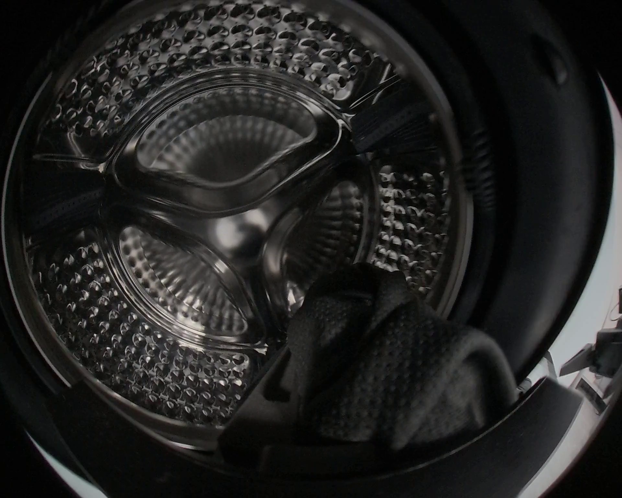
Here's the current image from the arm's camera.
How far is pixel (263, 120) located from pixel (232, 259) (inches)?
~9.0 inches.
How far is pixel (205, 252) from me, looking through this camera (inches)?
~8.4 inches.
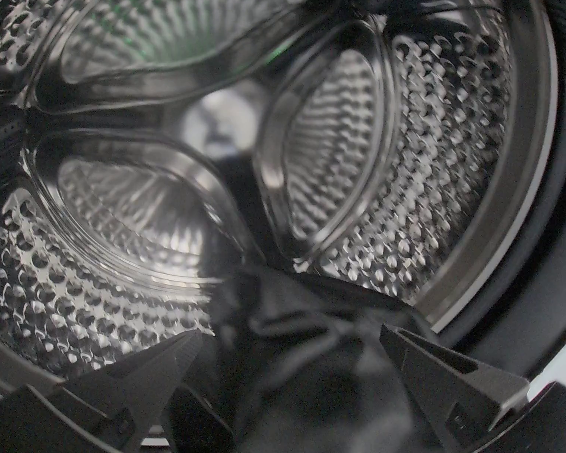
How far is pixel (319, 207) located from pixel (417, 187) (inches)?
~5.9 inches.
How far is pixel (260, 143) from me, looking through this camera (inches)?
~7.7 inches.
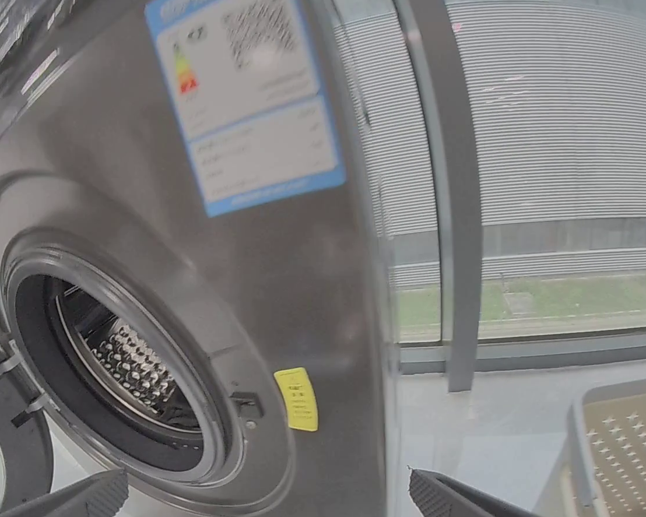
How far is pixel (362, 67) located from pixel (102, 429) (inches)?
~34.2 inches.
How far is pixel (102, 429) from me, looking through this camera (inches)?
~12.3 inches.
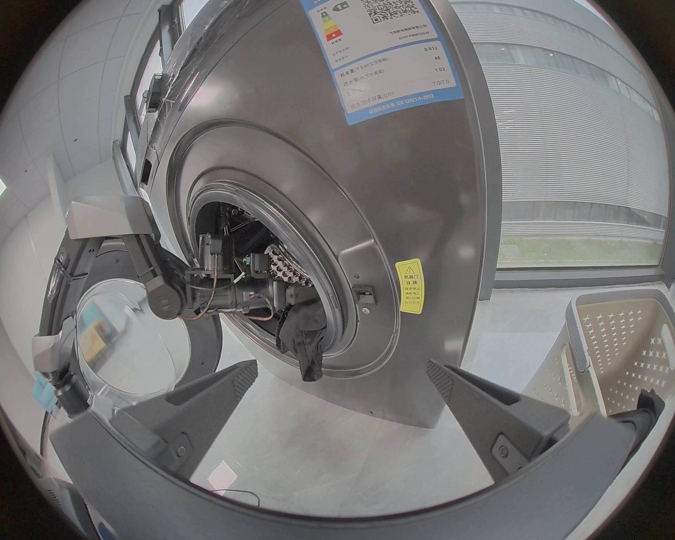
How far is pixel (310, 212) located from pixel (254, 348) (inches)?
~18.9 inches.
How far is pixel (469, 314) from me, looking through this camera (inches)?
~5.1 inches.
